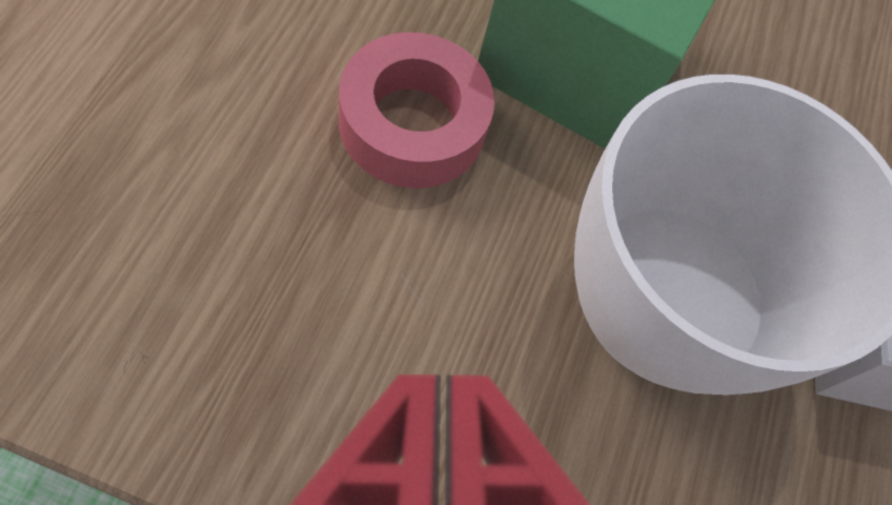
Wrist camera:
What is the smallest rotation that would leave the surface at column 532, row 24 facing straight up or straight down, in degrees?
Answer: 90
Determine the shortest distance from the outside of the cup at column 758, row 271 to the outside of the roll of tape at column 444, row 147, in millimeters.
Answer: 45
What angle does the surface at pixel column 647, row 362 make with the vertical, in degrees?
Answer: 10
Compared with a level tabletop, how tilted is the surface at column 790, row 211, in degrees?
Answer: 77
